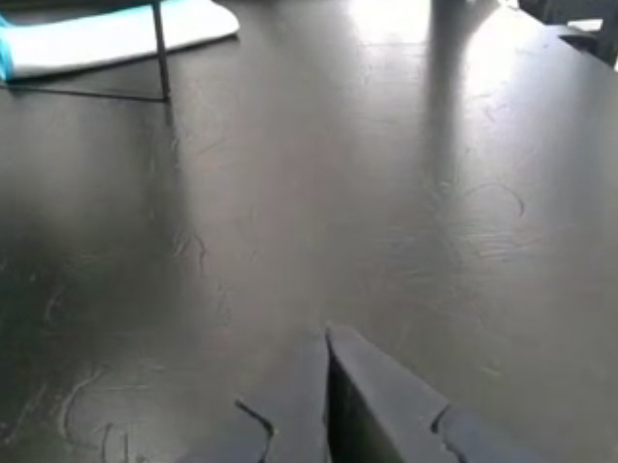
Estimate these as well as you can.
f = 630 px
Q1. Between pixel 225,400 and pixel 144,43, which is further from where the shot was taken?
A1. Pixel 144,43.

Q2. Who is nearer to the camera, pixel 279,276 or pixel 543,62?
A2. Pixel 279,276.

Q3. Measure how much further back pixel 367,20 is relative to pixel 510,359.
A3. 324 mm.

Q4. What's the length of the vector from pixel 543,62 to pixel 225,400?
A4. 385 mm.

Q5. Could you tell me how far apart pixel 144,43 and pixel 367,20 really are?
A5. 200 mm.

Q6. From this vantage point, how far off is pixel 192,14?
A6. 552 mm.

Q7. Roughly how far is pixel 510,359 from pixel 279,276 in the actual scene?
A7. 104 mm.

